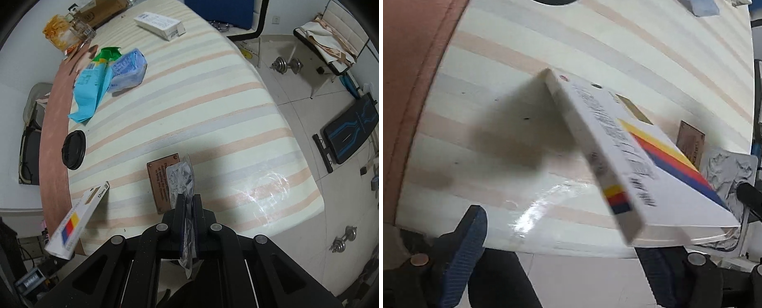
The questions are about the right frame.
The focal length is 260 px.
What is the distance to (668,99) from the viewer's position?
29.3 cm

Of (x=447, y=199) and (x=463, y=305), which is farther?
(x=463, y=305)

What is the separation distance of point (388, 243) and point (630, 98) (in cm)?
95.6

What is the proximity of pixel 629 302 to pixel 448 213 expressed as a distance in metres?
1.417

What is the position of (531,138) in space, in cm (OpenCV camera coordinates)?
(-3.5, -1.3, 21.5)

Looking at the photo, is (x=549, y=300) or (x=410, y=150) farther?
(x=549, y=300)

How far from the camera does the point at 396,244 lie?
0.733 meters

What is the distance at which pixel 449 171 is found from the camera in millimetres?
185

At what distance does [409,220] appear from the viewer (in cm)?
17.0

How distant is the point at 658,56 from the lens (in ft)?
0.937

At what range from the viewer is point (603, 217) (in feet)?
0.833

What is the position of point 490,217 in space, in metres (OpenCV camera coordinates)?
(-0.068, 0.053, 0.202)

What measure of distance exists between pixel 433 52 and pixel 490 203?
0.135 m

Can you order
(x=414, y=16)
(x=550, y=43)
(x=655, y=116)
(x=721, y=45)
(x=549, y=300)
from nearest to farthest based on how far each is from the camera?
1. (x=414, y=16)
2. (x=550, y=43)
3. (x=655, y=116)
4. (x=721, y=45)
5. (x=549, y=300)

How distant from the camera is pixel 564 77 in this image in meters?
0.213

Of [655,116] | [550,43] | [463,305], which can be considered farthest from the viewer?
[463,305]

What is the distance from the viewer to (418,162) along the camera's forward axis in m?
0.173

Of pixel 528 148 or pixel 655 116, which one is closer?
pixel 528 148

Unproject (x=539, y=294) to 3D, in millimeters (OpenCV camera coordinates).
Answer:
(-138, 633, 1007)

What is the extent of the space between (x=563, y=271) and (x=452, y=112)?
1.033 metres

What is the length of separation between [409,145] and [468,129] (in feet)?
0.167

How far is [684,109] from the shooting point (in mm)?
308

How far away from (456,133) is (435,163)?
30mm
